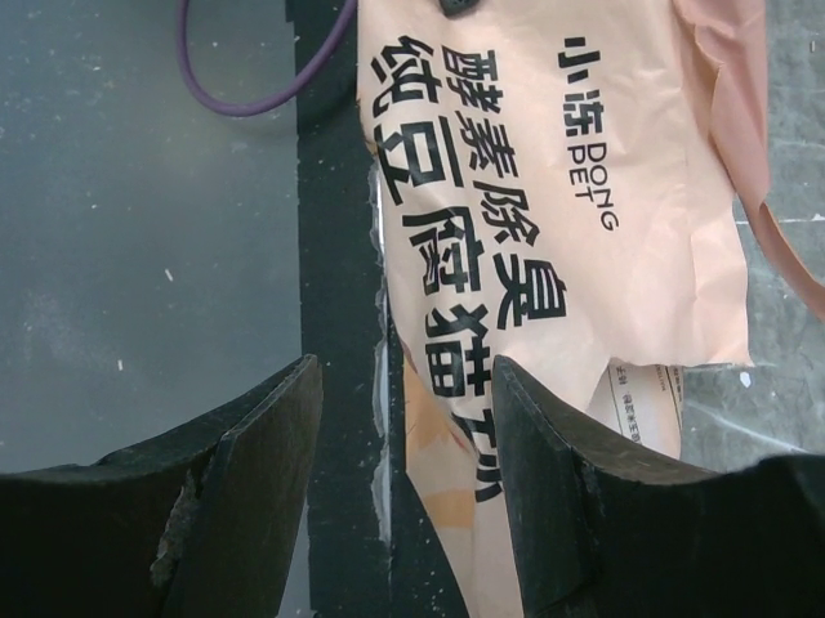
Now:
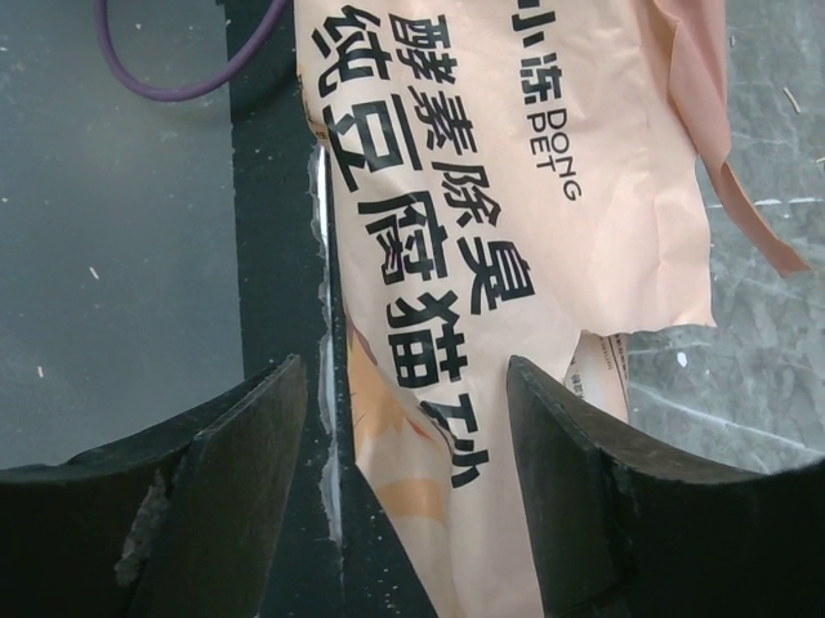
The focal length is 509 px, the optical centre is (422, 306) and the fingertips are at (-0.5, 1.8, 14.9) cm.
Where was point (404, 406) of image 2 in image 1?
[443, 415]
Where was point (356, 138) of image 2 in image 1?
[402, 155]
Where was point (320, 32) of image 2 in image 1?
[378, 60]
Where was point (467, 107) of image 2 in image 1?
[510, 135]
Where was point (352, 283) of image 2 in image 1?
[396, 292]
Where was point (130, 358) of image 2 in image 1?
[199, 356]
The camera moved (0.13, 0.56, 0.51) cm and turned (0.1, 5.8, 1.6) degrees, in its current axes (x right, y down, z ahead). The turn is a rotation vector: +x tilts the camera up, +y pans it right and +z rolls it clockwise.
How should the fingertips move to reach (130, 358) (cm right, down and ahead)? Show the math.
Match in image 1: (199, 356)
Lens distortion: small
Corrected for the turn = (199, 356) rotated by (-0.1, -5.8, -1.6) degrees = (136, 367)
Disparity in y = 367 - 358 = 9 px, too small to triangulate
Depth: about 30.7 cm
Right of the camera: about -17.8 cm
Down from the camera: about 3.2 cm
From the fingertips = (right, down, depth) - fingertips = (-17.8, 3.2, 30.7) - (-0.5, 1.8, 14.9) = (-17.3, 1.4, 15.8) cm
Would closing now pinch that exact spot? no
